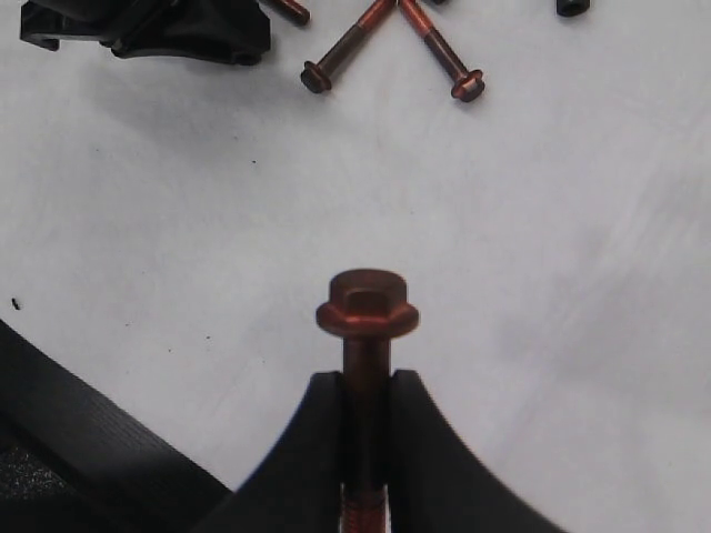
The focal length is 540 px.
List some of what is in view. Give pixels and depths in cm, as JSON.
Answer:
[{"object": "bolt", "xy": [367, 318], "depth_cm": 10.0}]

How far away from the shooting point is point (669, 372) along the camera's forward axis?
0.957ft

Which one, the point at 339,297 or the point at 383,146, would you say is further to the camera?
the point at 383,146

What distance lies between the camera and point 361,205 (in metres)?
0.316

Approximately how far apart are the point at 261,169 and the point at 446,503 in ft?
0.890

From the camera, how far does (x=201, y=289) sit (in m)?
0.320

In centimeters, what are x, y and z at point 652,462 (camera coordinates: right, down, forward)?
(15.3, 11.5, 28.9)

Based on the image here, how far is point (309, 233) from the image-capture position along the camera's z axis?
1.040ft

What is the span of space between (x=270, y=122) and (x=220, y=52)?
0.046 metres

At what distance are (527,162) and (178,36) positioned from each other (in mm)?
199

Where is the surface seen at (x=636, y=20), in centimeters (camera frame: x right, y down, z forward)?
(15.5, -12.5, 31.0)

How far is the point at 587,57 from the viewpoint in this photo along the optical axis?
0.311 m

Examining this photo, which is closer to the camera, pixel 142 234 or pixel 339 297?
pixel 339 297

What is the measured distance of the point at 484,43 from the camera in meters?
0.317

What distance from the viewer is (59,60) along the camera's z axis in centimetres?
34.2

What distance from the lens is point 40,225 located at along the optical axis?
33.3 centimetres

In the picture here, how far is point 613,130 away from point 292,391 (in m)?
0.231

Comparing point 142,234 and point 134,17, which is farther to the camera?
point 142,234
